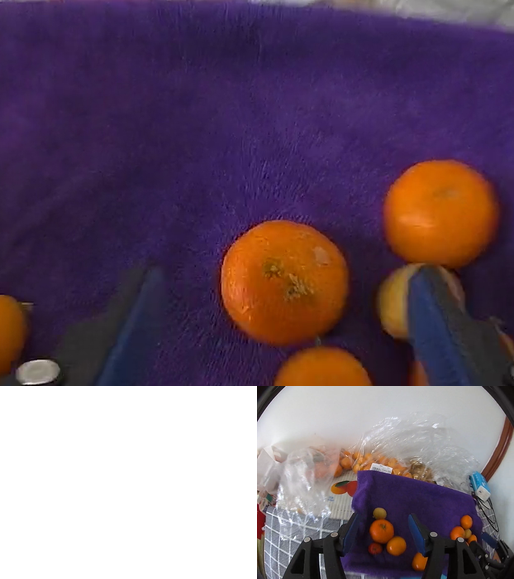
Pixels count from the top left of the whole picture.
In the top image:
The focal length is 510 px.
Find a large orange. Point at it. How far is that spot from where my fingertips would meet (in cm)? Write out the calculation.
Where the fingertips would meet: at (289, 284), depth ≈ 12.9 cm
Large orange: at (284, 281), depth ≈ 15.1 cm
Ahead = object depth − fingertip depth = 15.1 − 12.9 = 2.2 cm
Right of the fingertips ≈ -0.1 cm
Down from the fingertips ≈ 0.5 cm
Straight-line distance = √(ahead² + right² + down²) = √(2.2² + (-0.1)² + 0.5²) = 2.3 cm
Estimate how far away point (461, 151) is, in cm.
20.8
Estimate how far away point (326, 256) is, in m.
0.158
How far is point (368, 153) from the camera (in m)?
0.214
